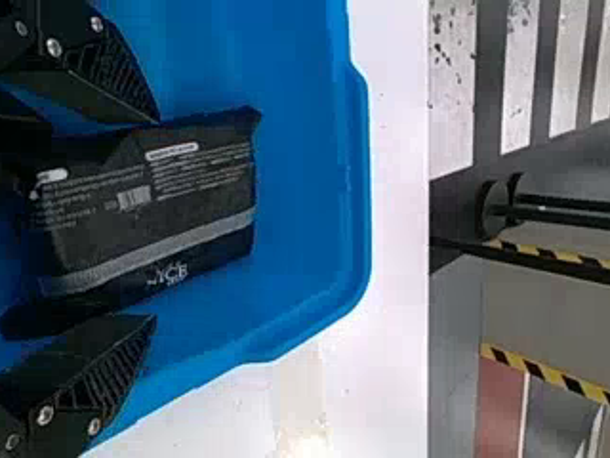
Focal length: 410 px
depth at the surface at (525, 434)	3430 mm
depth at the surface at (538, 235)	2275 mm
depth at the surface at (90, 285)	158 mm
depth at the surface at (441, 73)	1725 mm
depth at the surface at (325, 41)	189 mm
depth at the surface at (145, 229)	172 mm
